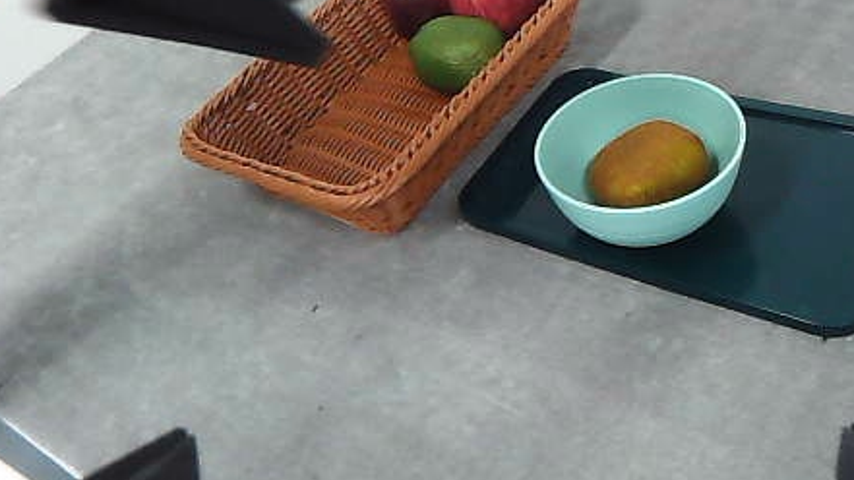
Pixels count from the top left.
How far do the arm's fingertips sit from the plate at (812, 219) in cm? Leave out the unit.
Answer: 41.5
What left-right shift would put the TCP in line with the yellowish fruit in cm?
Answer: right 7.7
How far does the hand have to reach forward to get level with the yellowish fruit in cm? Leave out the unit.
Answer: 37.7
